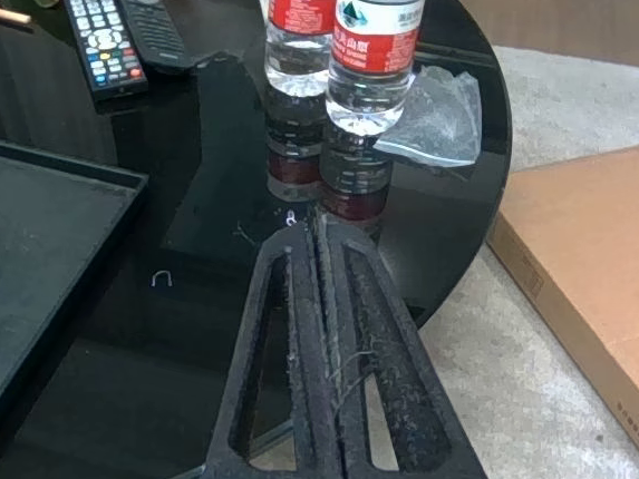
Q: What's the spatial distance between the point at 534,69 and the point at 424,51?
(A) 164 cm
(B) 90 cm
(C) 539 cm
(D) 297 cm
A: B
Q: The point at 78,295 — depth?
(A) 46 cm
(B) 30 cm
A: A
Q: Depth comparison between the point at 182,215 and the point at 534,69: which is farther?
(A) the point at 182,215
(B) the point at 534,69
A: B
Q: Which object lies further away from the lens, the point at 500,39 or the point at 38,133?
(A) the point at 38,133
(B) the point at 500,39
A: B
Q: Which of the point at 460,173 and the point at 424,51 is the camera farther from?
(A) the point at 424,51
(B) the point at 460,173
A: A
